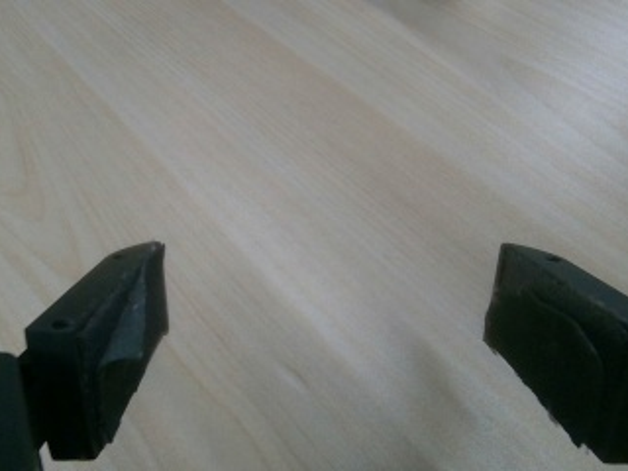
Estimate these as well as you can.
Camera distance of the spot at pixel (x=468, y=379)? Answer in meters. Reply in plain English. In camera coordinates, the spot at pixel (x=468, y=379) has a depth of 0.126 m.
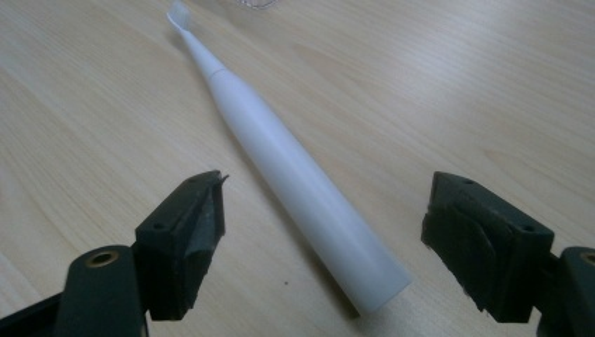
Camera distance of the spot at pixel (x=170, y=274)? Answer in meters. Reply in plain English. In camera coordinates, the spot at pixel (x=170, y=274) has a depth of 0.065 m.
